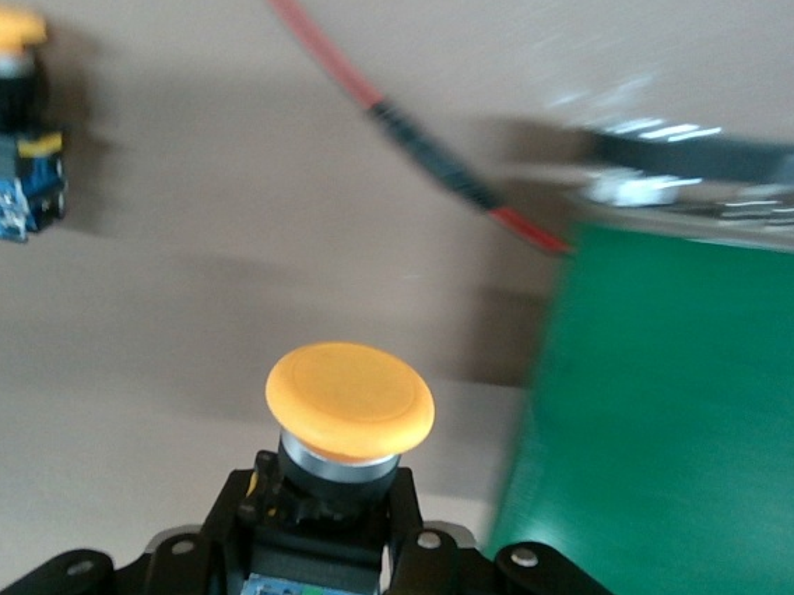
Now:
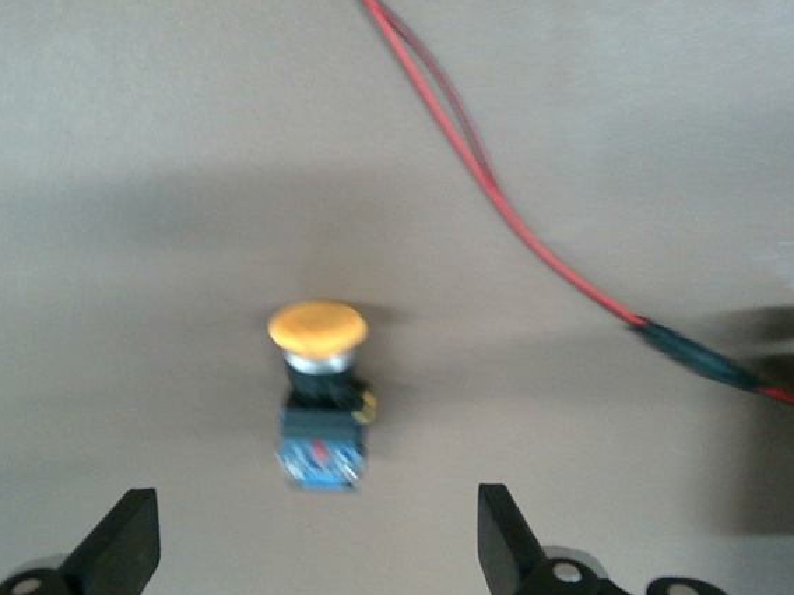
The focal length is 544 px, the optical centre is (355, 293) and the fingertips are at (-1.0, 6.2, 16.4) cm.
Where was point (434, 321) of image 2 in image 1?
[144, 59]
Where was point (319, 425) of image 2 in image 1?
out of view
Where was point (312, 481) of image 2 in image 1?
out of view
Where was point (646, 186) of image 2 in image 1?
out of view
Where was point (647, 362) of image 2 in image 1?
[381, 160]
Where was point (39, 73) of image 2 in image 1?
out of view
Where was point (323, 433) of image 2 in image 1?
out of view
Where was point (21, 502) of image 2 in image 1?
out of view
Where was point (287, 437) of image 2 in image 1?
out of view
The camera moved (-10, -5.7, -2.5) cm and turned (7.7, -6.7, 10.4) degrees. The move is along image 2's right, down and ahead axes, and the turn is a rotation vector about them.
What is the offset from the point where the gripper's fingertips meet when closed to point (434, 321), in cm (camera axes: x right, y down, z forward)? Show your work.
Same point in image 1: (144, 59)
Lens distortion: small
Without the rotation = (144, 59) rotated by (-7.7, 6.7, -10.4) degrees = (192, 181)
Disparity in x = 192 − 434 = -242 px
Pixels from centre = 192 − 355 = -163 px
Depth = (focal length × move right − pixels from centre × move ahead) / disparity = (544 × (-10) − (-163) × (-2.5)) / (-242) = (-5440 − 407.5) / (-242) = -5847.5 / (-242) = 24.2 cm
Right of the camera = (x − centre x) × depth / focal length = (434 − 355) × 24.2 / 544 = 3.5 cm
Down from the camera = (y − centre y) × depth / focal length = (321 − 293) × 24.2 / 544 = 1.2 cm
From the fingertips = (right, down, depth) − fingertips = (3.5, 1.2, 24.2) − (-1.0, 6.2, 16.4) = (4.5, -5.0, 7.8) cm
Would closing now pinch that exact spot? no
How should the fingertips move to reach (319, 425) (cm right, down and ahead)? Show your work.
Same point in image 1: out of view, so can't triangulate
Depth by eye ≈ 22.8 cm
Right of the camera = (x − centre x) × depth / focal length = (319 − 355) × 22.8 / 544 = -1.5 cm
Down from the camera = (y − centre y) × depth / focal length = (425 − 293) × 22.8 / 544 = 5.5 cm
From the fingertips = (right, down, depth) − fingertips = (-1.5, 5.5, 22.8) − (-1.0, 6.2, 16.4) = (-0.5, -0.7, 6.4) cm
Would closing now pinch that exact spot? no
